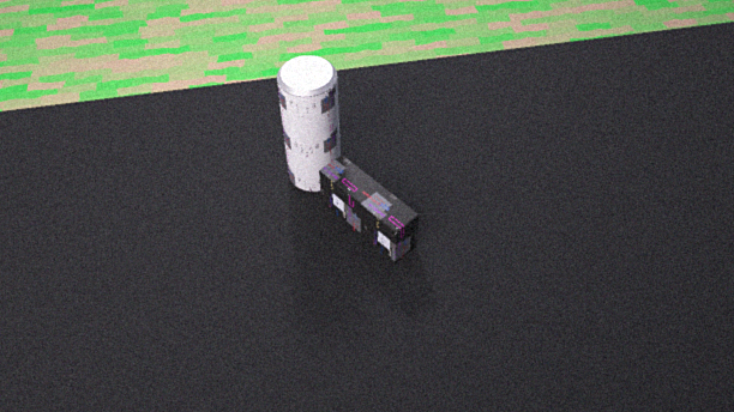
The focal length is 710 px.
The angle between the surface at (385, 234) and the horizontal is 90 degrees.
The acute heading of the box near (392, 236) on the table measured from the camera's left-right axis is 46 degrees.
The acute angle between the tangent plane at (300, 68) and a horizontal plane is 0 degrees.
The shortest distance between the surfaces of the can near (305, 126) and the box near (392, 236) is 0.7 centimeters.
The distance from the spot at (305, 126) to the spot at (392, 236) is 12.6 centimeters.
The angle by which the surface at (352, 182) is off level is 0 degrees.
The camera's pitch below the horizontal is 51 degrees.
